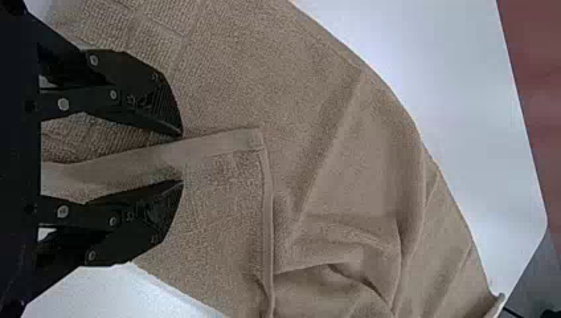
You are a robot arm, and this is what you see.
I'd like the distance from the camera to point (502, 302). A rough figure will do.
Looks like 57 cm.
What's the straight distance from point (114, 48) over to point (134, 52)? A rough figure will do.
Straight line: 1 cm.
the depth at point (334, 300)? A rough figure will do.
Looks like 28 cm.
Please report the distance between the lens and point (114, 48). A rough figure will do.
Around 17 cm.
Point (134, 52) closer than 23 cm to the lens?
Yes
